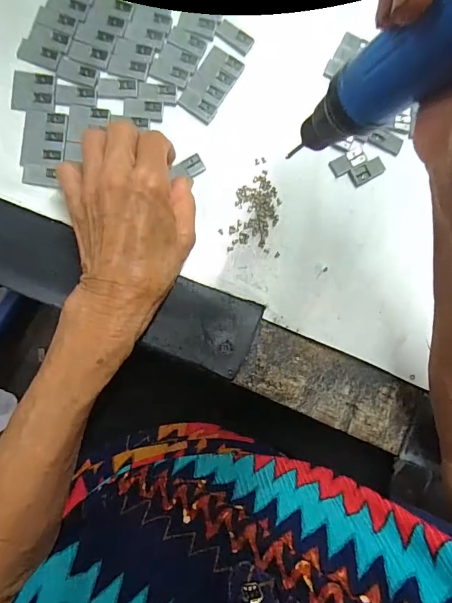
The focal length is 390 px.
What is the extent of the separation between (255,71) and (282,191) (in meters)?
0.09

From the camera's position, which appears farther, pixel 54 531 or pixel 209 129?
pixel 209 129

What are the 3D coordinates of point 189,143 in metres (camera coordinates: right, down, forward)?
(-0.027, -0.116, 0.287)

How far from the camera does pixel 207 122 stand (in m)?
0.29

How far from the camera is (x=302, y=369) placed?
29.3cm

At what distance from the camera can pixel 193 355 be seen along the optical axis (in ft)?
0.89

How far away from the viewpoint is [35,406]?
0.22 m

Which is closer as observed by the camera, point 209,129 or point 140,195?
point 140,195

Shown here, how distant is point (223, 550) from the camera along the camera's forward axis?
231mm

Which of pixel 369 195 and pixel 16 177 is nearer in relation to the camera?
pixel 16 177

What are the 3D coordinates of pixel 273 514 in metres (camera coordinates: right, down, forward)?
(0.030, 0.135, 0.250)

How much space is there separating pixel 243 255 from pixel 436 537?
0.20 meters

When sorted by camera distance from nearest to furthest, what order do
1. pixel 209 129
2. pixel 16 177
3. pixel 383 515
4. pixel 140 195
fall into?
pixel 140 195 → pixel 383 515 → pixel 16 177 → pixel 209 129

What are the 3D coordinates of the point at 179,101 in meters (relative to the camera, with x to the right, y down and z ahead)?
(-0.034, -0.146, 0.288)

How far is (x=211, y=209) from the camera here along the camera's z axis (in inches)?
11.32

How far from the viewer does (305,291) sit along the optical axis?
0.29 meters

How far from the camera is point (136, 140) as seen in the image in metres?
0.23

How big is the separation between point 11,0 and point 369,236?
305 mm

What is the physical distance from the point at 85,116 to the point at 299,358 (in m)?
0.23

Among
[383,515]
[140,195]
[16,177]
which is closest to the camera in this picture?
[140,195]

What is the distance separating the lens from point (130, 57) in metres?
0.28

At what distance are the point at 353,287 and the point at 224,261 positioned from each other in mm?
98

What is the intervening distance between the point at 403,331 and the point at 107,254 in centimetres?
22.2
